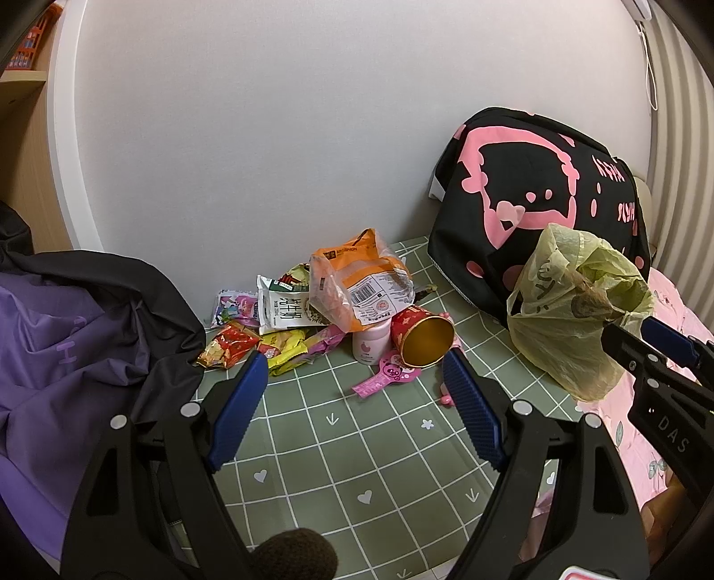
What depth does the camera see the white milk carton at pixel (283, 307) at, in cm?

About 39.9 cm.

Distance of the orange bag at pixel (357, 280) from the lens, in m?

Approximately 0.344 m.

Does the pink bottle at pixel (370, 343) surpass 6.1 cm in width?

no

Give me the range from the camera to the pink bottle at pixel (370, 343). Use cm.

It's 33.2 cm away.

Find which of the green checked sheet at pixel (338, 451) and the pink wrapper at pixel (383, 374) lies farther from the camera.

It's the pink wrapper.

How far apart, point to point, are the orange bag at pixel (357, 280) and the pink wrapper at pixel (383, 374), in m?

~0.121 m

